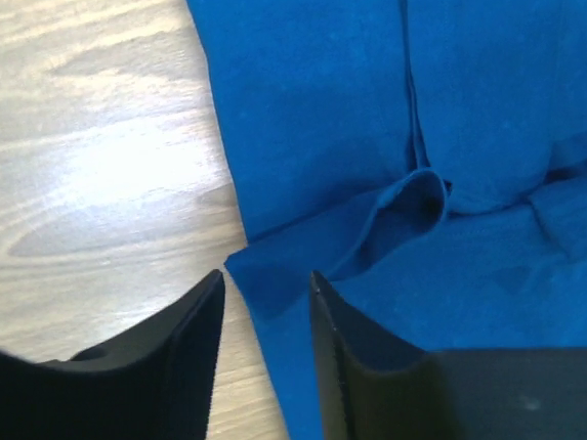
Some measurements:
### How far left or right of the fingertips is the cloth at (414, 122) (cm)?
About 6.9 centimeters right, I think.

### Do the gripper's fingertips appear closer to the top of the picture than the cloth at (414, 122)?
No.

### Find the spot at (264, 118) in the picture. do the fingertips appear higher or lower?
In the picture, the fingertips appear lower than the spot at (264, 118).

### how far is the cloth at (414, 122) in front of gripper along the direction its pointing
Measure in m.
About 0.079 meters.

